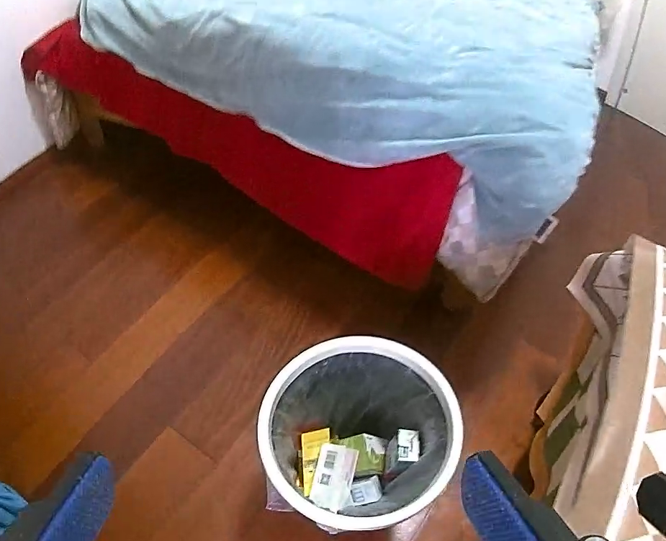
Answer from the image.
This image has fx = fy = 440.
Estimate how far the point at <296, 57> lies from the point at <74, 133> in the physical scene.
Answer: Roughly 113.0 cm.
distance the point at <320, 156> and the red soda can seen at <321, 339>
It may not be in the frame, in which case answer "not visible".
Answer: not visible
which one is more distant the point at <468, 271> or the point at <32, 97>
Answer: The point at <32, 97>, it's more distant.
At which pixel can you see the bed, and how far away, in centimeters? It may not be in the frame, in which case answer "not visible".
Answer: <353, 76>, 64.5 cm
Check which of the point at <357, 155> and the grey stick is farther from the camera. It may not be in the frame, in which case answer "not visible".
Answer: not visible
